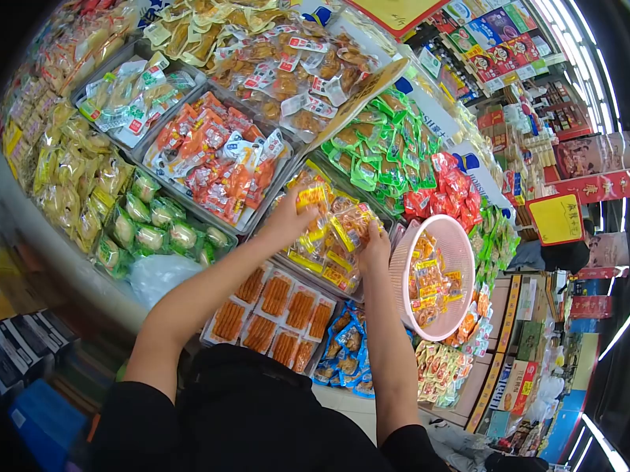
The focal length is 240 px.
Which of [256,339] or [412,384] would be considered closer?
[412,384]

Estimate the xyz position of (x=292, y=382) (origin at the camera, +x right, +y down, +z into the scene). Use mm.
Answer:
(-49, 269, 389)

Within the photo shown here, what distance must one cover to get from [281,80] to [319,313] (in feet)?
1.834

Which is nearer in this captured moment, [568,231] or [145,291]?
[145,291]

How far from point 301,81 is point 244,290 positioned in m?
0.474

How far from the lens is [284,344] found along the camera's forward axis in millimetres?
539

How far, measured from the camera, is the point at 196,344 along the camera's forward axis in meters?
0.453

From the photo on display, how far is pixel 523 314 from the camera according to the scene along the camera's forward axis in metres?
1.329

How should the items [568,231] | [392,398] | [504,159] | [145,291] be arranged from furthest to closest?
[504,159] > [568,231] > [145,291] > [392,398]

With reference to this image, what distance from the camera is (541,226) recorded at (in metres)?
0.619

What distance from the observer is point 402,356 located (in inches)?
13.79

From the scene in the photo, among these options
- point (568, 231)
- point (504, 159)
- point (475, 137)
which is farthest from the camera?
point (504, 159)

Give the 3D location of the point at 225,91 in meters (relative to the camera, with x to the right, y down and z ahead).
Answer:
(-0.216, -0.335, 0.467)

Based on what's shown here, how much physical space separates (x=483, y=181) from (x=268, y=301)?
75.8cm

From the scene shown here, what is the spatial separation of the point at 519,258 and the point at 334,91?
9.521 feet

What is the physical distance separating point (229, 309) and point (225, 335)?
5.9cm

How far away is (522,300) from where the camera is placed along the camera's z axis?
4.700ft

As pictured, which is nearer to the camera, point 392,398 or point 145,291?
point 392,398

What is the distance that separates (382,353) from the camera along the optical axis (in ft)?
1.206

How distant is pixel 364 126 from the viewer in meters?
0.498

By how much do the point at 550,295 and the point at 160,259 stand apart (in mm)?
5105

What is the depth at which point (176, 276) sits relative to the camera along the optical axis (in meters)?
0.418

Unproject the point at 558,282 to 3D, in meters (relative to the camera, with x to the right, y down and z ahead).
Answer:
(4.144, 0.767, 2.505)
